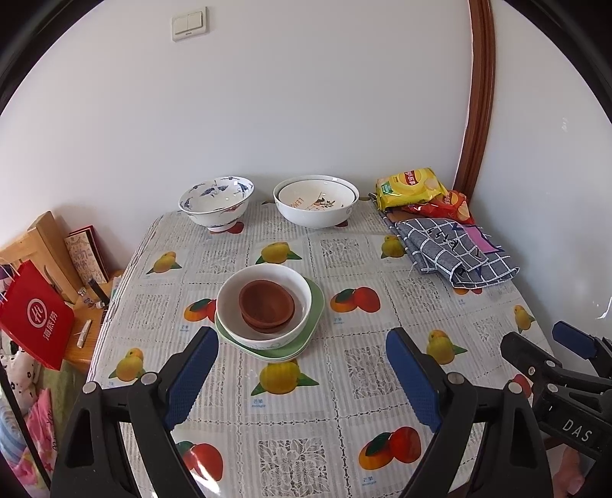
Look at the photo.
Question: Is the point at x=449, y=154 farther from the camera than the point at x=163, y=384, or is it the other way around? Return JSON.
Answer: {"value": "point at x=449, y=154"}

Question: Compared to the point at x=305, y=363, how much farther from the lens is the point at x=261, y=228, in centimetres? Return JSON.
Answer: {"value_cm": 23.0}

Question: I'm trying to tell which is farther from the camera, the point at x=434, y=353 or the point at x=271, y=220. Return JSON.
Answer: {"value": "point at x=271, y=220"}

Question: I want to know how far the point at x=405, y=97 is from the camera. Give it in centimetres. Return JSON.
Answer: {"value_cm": 47.5}

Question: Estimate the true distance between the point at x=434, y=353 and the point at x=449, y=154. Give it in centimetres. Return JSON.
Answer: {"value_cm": 64.0}

